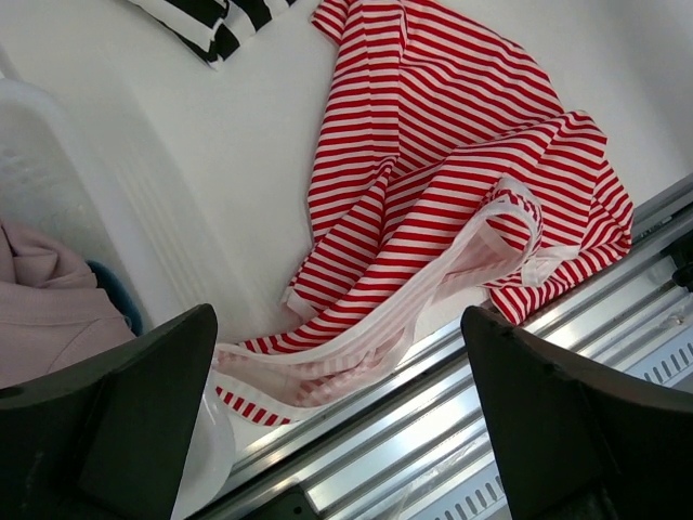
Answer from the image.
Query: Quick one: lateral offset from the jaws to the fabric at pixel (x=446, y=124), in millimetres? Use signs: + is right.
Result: 86
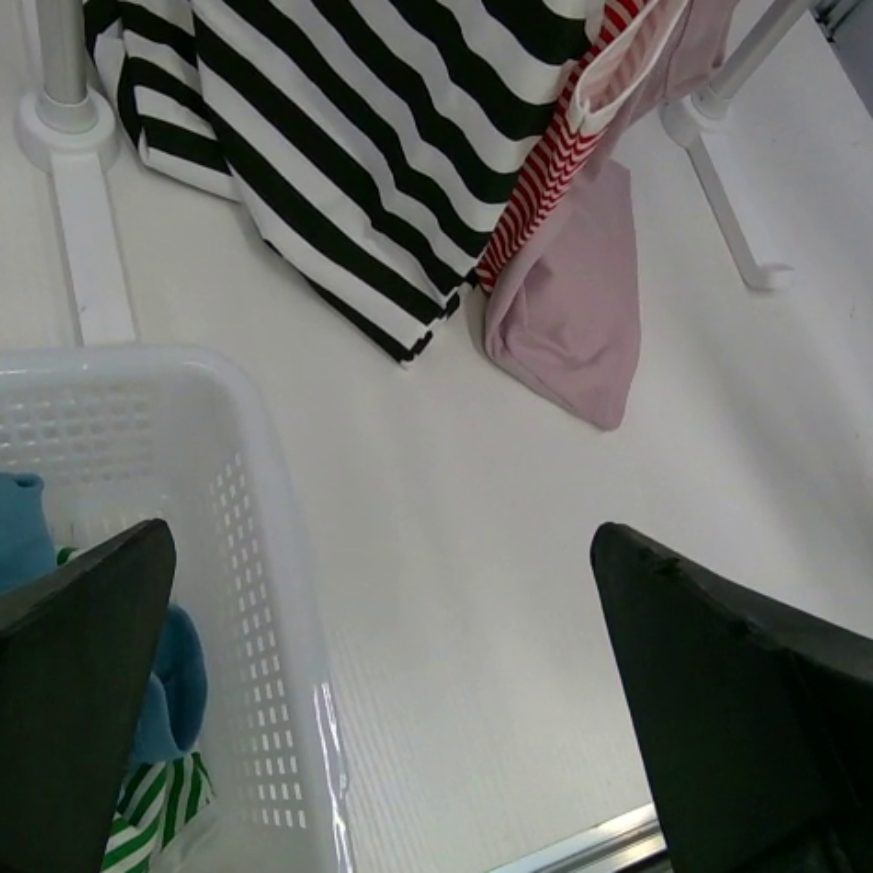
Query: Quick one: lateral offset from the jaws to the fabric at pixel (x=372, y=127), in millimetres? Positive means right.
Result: -15
